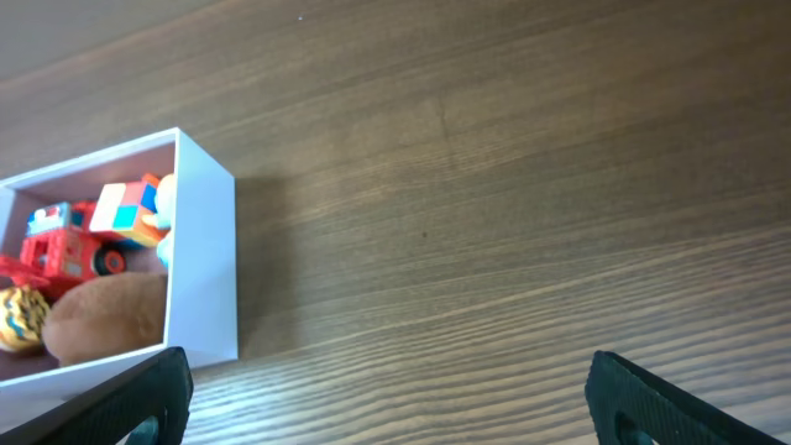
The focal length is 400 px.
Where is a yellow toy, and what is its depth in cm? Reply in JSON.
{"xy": [26, 308], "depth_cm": 32.7}
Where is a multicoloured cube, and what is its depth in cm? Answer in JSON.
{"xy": [125, 203], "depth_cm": 38.2}
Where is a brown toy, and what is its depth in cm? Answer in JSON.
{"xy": [105, 319], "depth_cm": 30.3}
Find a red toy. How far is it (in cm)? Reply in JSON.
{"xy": [67, 257], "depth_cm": 35.5}
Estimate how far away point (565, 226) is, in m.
0.340
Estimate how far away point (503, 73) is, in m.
0.417
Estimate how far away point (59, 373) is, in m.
0.279
